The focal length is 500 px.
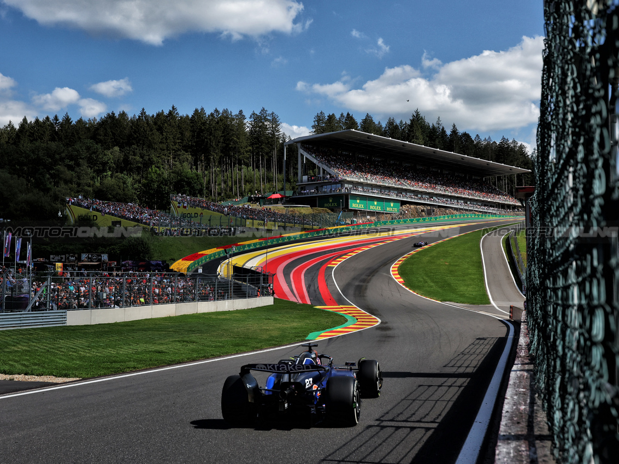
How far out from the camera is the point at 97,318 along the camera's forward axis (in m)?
20.3

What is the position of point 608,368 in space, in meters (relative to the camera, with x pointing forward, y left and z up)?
(1.73, -1.05, -0.48)

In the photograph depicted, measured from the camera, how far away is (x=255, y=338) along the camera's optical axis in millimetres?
16758

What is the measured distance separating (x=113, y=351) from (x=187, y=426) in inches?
315

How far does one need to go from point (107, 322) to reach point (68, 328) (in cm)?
200

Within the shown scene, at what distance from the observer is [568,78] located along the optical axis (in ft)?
8.00

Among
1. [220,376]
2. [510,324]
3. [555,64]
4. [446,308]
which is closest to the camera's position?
[555,64]

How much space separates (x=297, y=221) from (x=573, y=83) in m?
57.2

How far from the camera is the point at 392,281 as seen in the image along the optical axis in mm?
38784

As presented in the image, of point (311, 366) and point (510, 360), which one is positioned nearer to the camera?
point (311, 366)

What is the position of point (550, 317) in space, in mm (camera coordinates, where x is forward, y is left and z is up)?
(3904, -1896, -673)

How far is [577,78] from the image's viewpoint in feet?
6.98

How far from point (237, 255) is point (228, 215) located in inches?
426

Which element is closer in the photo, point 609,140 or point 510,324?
point 609,140

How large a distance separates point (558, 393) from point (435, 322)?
17720mm

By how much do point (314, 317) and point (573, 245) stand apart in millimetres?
23037

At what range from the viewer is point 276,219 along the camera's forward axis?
57830 millimetres

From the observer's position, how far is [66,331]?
17.8m

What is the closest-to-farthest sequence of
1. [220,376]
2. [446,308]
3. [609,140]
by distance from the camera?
[609,140] → [220,376] → [446,308]

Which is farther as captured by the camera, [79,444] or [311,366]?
[311,366]

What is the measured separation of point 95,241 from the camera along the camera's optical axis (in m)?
46.1

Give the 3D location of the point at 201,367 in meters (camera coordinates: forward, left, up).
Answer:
(10.71, 2.33, -2.92)

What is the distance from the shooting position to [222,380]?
29.8 feet
